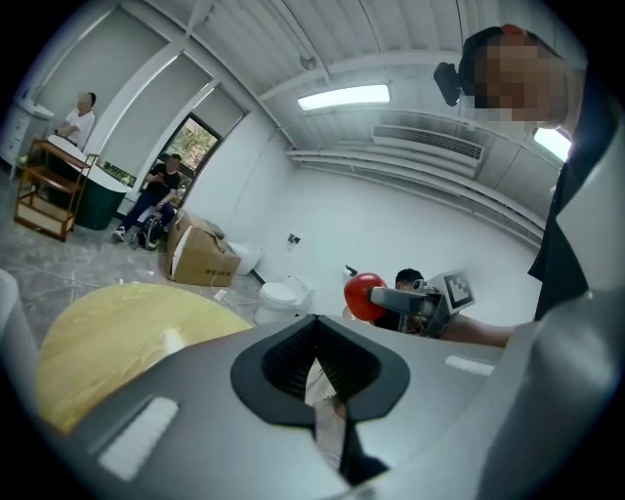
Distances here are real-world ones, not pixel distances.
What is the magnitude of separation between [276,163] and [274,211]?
1.020 m

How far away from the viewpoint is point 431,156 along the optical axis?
1.296 m

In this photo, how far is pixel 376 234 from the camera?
1.970 m

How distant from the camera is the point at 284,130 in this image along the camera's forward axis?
2.367 meters

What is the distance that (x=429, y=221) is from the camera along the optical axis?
5.534 feet

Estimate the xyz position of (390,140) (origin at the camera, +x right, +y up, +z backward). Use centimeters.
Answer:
(93.0, 130.4, -145.3)

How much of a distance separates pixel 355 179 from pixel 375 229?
1.016 meters

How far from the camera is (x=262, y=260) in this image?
2.746 metres

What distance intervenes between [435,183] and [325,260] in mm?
1835

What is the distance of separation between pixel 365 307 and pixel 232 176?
293.8cm

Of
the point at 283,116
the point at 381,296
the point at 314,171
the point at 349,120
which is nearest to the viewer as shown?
the point at 381,296

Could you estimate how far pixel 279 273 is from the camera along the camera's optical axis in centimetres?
247.3

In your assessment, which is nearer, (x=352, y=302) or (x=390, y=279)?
(x=352, y=302)

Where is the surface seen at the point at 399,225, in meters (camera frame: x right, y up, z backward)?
(1.188, 0.296, -1.862)

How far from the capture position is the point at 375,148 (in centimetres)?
169.0

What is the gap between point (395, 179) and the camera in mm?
2005

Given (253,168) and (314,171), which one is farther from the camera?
(314,171)

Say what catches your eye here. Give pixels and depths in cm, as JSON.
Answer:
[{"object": "apple", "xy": [363, 296], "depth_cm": 20.0}]
